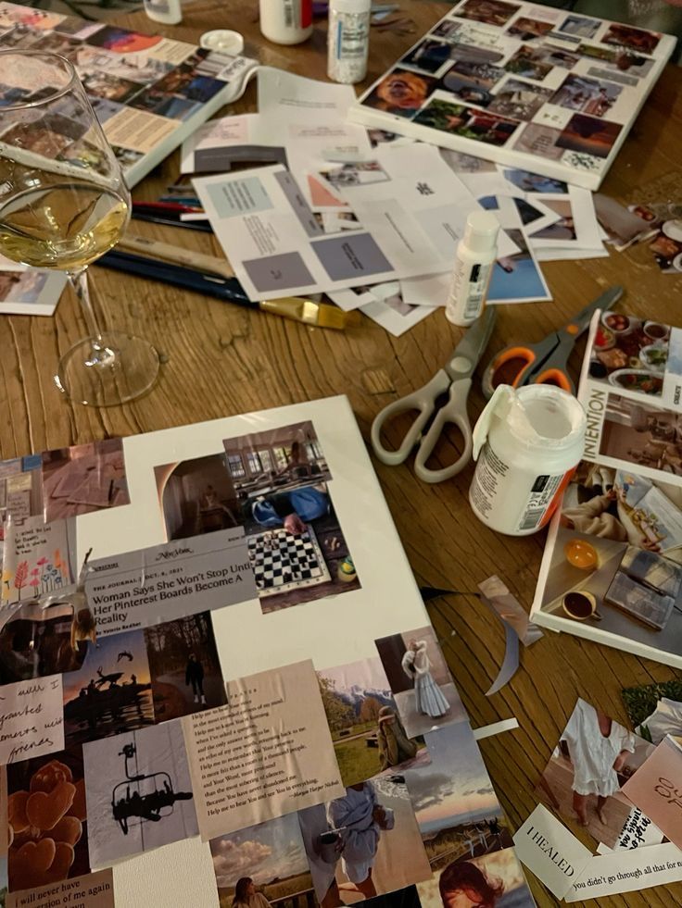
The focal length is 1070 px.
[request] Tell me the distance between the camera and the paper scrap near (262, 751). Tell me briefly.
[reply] Looks like 59.3cm.
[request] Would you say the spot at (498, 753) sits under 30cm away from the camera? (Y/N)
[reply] N
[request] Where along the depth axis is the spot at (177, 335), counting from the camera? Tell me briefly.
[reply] Looks like 78.9cm.
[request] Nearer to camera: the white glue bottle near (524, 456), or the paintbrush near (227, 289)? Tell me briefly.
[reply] That would be the white glue bottle.
